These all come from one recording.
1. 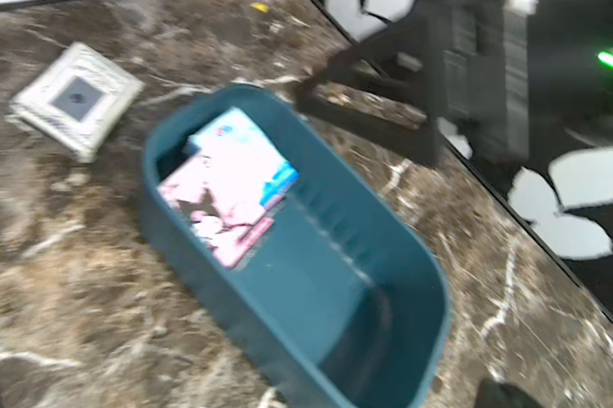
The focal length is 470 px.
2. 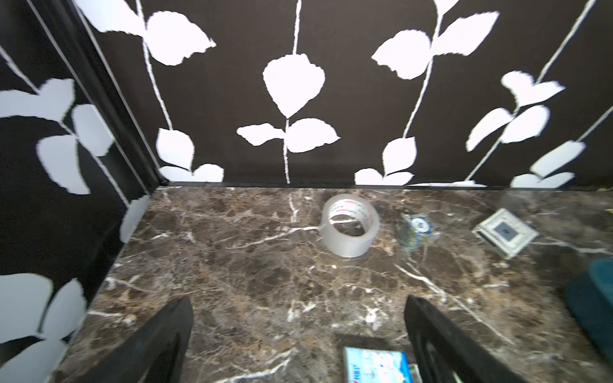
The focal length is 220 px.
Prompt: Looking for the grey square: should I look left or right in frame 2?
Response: right

